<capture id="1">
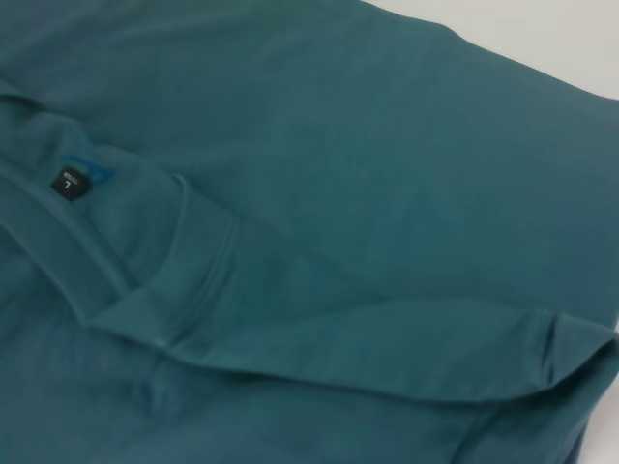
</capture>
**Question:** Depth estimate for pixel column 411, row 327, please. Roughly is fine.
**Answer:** About 11 inches

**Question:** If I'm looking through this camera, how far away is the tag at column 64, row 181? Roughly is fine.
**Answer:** About 12 inches

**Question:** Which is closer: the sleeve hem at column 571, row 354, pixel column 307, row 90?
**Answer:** The sleeve hem at column 571, row 354

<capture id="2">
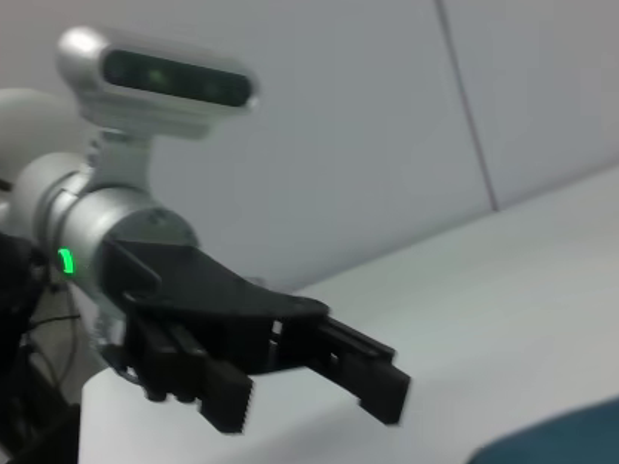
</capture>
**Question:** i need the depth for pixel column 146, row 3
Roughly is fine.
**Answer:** About 32 inches

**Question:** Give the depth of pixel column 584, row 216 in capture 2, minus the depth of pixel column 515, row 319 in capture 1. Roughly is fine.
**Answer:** 21 inches

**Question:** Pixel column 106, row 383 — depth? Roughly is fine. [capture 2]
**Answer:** About 32 inches

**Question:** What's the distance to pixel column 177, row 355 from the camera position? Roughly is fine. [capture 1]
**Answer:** About 10 inches

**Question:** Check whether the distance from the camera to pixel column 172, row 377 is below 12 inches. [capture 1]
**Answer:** Yes

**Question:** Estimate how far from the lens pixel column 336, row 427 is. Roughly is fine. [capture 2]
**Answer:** About 22 inches

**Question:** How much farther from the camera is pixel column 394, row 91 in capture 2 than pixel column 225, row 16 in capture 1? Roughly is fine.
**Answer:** 18 inches

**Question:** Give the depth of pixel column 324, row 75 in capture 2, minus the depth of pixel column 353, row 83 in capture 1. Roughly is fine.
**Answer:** 18 inches

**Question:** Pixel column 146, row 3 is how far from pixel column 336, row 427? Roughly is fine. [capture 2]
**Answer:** About 17 inches

